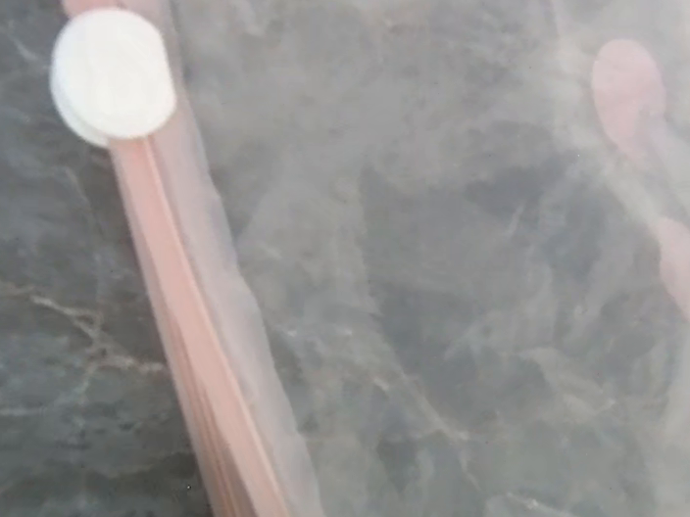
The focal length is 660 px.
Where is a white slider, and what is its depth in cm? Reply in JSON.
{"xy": [114, 79], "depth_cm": 9.3}
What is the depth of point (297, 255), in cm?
10.8
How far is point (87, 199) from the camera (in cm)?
9.3
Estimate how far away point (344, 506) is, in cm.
11.0
